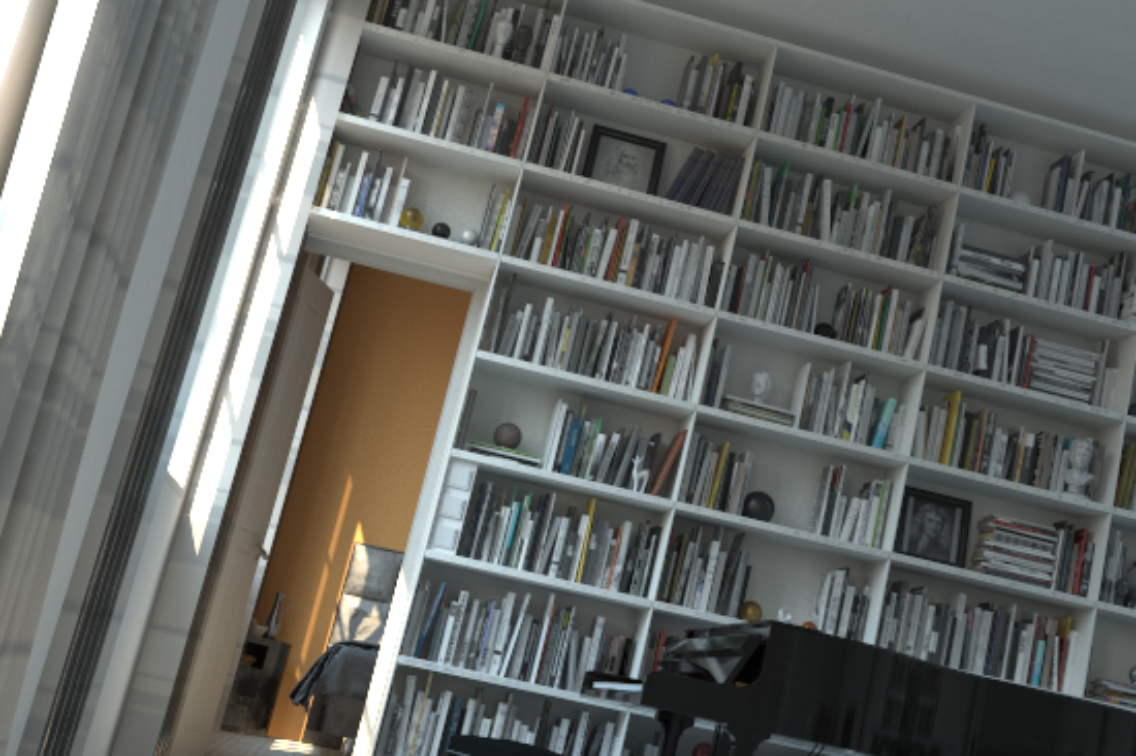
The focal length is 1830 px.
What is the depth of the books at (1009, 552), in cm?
719.3
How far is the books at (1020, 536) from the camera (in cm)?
721.3
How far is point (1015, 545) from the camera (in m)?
7.200
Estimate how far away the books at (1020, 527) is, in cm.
721.8
